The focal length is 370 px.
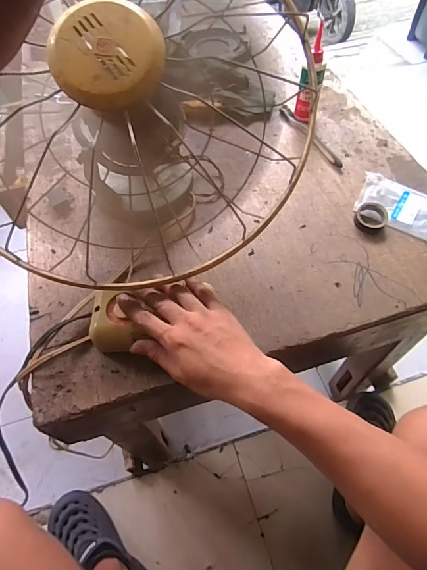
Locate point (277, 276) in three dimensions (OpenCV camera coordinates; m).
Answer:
(0.089, -0.013, 0.515)

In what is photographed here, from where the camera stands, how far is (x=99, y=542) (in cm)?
71.1

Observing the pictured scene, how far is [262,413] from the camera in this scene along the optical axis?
0.356m

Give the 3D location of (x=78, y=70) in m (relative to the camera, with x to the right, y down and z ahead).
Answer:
(-0.125, -0.200, 0.327)

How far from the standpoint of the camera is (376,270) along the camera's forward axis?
1.690 feet

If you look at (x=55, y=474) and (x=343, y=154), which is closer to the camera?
(x=343, y=154)

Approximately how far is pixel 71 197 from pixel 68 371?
0.285 metres

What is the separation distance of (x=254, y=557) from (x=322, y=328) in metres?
0.568

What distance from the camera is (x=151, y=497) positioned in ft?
2.710

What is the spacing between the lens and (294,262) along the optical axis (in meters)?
0.525

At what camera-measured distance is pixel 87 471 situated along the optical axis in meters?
1.012

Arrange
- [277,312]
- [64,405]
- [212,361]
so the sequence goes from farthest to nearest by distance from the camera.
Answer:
[277,312], [64,405], [212,361]

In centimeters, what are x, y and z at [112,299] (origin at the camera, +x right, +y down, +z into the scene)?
(-12.2, 1.6, 45.1)

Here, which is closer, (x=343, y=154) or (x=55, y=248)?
(x=55, y=248)

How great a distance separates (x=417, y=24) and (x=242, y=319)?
2378mm

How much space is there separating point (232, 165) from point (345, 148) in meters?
0.206

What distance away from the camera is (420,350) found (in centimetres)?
117.7

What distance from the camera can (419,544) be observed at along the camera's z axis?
31.5 centimetres

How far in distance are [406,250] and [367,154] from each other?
0.207m

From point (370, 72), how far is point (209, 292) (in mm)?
2145

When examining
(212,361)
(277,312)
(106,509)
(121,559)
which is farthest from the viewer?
(106,509)

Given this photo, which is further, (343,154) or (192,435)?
(192,435)

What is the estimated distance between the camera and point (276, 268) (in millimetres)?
520
